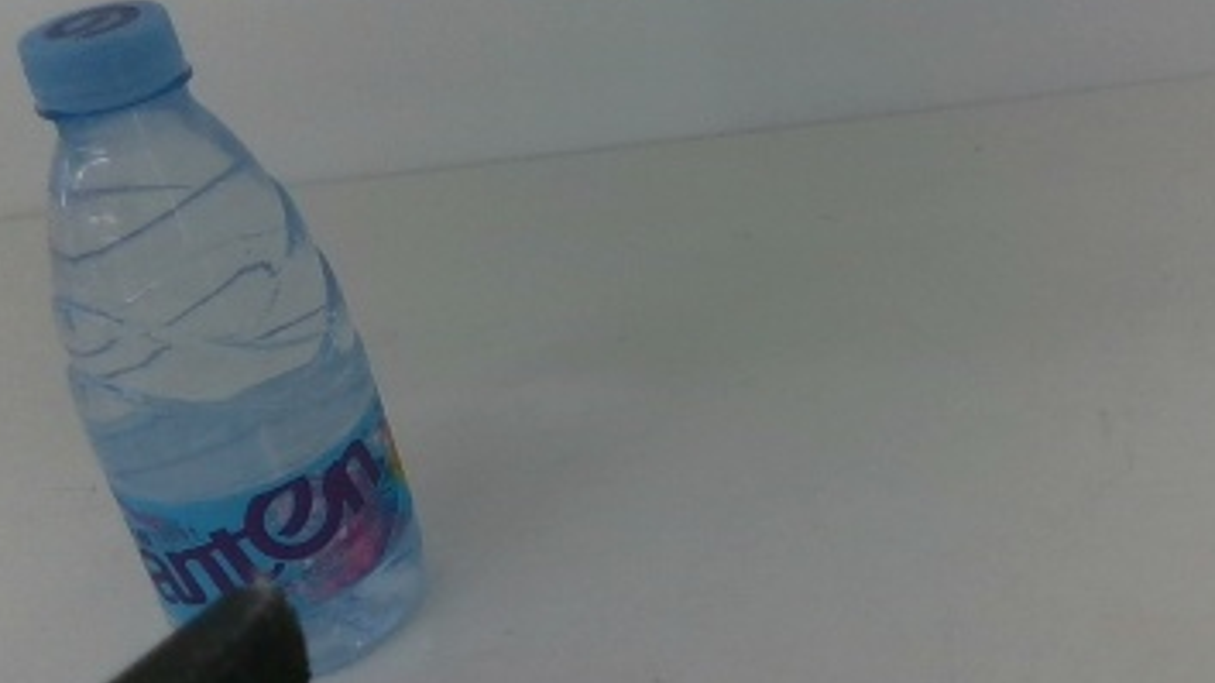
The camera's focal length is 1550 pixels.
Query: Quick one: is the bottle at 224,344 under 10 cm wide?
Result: yes
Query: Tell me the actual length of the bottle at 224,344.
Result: roughly 16.6 cm
